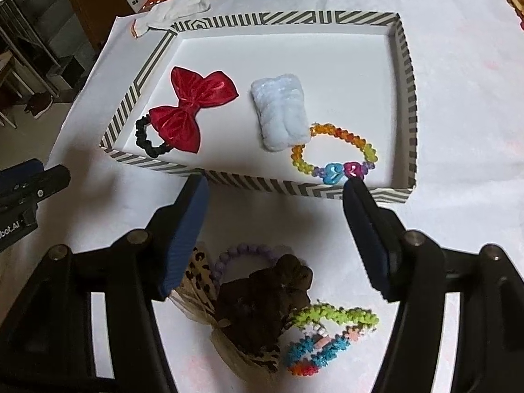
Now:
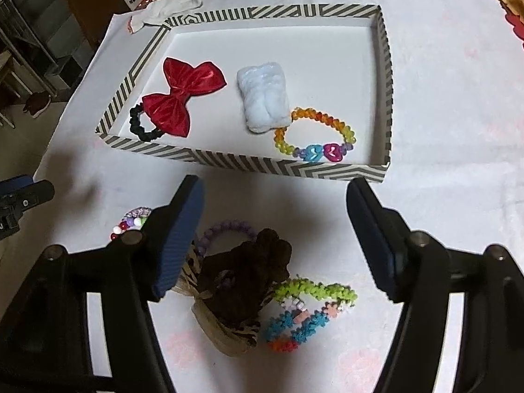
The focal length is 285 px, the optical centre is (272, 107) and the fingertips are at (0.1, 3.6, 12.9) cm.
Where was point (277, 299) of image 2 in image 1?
[297, 326]
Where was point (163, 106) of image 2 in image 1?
[172, 119]
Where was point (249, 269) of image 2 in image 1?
[270, 297]
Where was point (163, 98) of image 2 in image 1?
[172, 111]
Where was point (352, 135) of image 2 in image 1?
[373, 153]
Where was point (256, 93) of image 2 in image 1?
[273, 108]
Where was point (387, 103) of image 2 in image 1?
[410, 119]
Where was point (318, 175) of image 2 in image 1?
[339, 197]
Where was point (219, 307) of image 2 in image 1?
[238, 334]
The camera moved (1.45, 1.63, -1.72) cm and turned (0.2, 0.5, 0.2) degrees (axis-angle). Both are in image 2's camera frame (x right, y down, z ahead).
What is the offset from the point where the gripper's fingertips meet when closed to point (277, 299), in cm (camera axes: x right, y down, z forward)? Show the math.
Same point in image 1: (297, 326)
Lens distortion: too large to triangulate
Estimated depth ≈ 18.7 cm
Right of the camera ≈ 0.4 cm
Down from the camera ≈ 15.1 cm
Offset = (right, down, depth) - fingertips = (0.4, 15.1, 18.7) - (0.1, 3.6, 12.9) = (0.3, 11.5, 5.8) cm
Would closing now pinch that exact spot? no
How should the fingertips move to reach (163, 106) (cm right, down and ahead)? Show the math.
Same point in image 1: (172, 119)
Lens distortion: too large to triangulate
Estimated depth ≈ 31.7 cm
Right of the camera ≈ -12.8 cm
Down from the camera ≈ -0.2 cm
Offset = (right, down, depth) - fingertips = (-12.8, -0.2, 31.7) - (0.1, 3.6, 12.9) = (-12.9, -3.8, 18.8) cm
Would closing now pinch that exact spot? no
